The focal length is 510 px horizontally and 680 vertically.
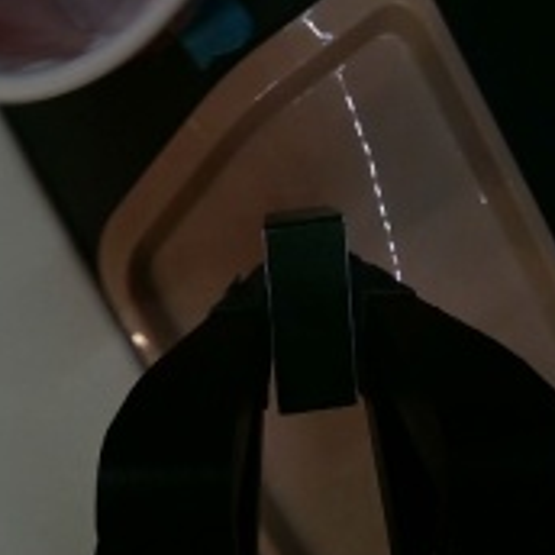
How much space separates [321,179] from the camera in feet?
0.654

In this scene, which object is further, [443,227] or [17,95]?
[443,227]

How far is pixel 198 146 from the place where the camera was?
0.188 metres

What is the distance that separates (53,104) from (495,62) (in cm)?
17.5

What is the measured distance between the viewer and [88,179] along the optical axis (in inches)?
7.79

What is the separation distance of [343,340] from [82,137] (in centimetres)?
13.3

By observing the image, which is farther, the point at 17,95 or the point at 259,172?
the point at 259,172

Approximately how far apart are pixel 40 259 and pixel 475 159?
0.574 feet

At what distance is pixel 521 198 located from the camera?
0.193 m

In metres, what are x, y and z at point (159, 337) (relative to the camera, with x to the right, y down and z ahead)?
(-0.046, 0.017, 0.200)

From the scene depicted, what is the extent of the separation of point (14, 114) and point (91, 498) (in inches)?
4.72

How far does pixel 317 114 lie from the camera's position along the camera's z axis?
19.6 centimetres

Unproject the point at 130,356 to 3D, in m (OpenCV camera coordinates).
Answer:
(-0.059, 0.024, 0.206)

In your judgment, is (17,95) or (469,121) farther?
(469,121)

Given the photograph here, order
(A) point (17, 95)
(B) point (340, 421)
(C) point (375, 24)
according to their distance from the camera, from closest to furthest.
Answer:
(A) point (17, 95), (C) point (375, 24), (B) point (340, 421)

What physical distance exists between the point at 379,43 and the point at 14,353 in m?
0.172

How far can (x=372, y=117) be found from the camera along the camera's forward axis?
0.197 metres

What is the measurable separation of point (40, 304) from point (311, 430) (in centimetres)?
11.6

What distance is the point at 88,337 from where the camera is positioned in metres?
0.204

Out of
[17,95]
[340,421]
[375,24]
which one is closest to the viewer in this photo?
[17,95]

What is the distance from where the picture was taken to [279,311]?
0.113m

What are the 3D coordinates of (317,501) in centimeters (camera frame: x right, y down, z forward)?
(1.7, 7.0, 21.7)

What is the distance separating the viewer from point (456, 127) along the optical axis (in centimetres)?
19.5
